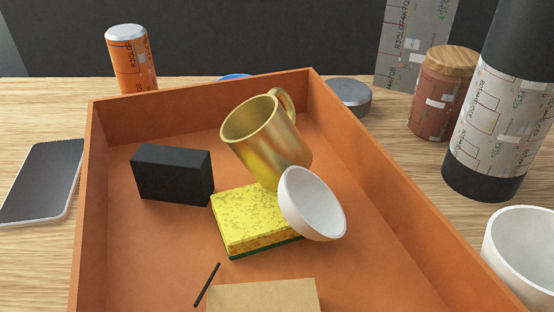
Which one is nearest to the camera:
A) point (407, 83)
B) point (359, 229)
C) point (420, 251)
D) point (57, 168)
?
point (420, 251)

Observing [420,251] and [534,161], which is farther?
[534,161]

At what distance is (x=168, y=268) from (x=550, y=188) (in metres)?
0.45

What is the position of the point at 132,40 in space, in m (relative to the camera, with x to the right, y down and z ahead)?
(-0.185, -0.148, 0.495)

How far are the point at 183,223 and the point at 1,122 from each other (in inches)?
14.58

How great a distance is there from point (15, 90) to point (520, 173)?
2.487ft

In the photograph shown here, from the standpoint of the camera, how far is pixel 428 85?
499mm

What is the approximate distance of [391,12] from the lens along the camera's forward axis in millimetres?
586

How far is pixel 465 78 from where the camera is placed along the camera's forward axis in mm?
477

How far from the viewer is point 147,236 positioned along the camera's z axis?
0.41 meters

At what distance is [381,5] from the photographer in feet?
2.99

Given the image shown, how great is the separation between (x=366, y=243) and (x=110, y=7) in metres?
0.82

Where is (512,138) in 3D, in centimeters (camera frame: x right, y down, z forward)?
(23.9, -1.7, 39.3)

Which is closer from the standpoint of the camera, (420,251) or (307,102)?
(420,251)

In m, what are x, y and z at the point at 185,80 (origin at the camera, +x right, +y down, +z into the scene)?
(-0.161, -0.132, 0.681)

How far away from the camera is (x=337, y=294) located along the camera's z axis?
0.35 meters

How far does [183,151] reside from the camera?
16.70 inches

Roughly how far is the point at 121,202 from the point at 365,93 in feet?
1.21

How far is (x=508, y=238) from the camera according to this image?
0.34 m

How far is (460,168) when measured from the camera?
1.465 ft

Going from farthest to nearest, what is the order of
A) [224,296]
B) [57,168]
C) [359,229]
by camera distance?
[57,168] > [359,229] > [224,296]

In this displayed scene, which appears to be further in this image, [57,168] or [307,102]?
[307,102]

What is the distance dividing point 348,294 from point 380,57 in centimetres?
41.5
